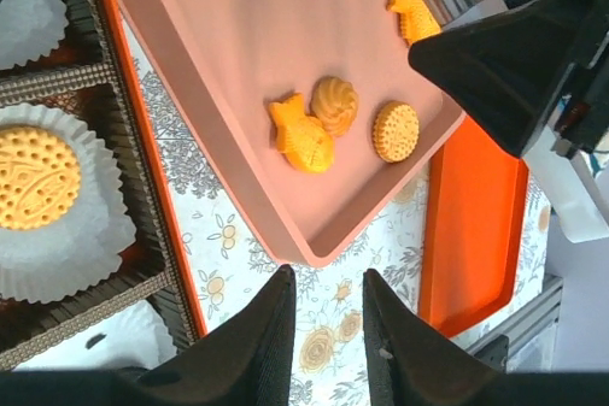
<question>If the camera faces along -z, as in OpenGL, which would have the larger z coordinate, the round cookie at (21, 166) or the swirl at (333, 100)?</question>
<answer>The round cookie.</answer>
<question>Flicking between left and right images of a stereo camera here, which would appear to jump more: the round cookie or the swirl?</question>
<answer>The round cookie.</answer>
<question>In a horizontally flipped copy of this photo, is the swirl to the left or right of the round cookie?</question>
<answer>Left.</answer>
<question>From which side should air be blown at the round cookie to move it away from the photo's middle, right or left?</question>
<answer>Right.</answer>
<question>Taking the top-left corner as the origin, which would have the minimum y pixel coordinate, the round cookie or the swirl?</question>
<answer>The swirl.</answer>
